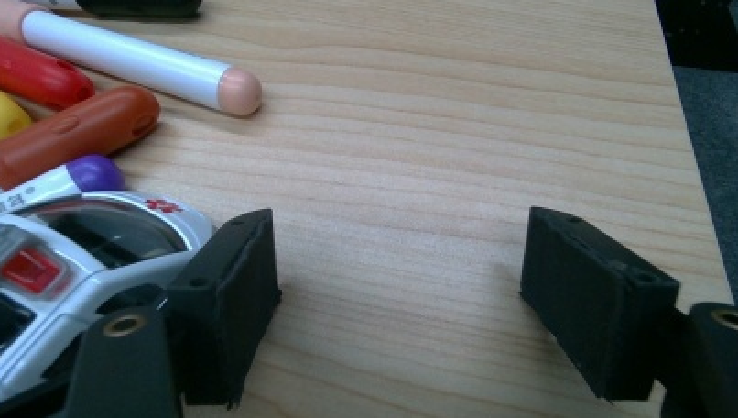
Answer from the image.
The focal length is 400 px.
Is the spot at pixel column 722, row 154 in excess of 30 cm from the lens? yes
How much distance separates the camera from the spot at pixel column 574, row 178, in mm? Looks like 127 mm.
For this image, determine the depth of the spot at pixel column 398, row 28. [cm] 16.2 cm, roughly.
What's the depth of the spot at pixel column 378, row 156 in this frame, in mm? Looks like 130 mm.
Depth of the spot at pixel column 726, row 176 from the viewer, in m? Looks like 0.810 m.
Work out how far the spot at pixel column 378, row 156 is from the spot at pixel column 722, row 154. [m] It's about 1.030 m.
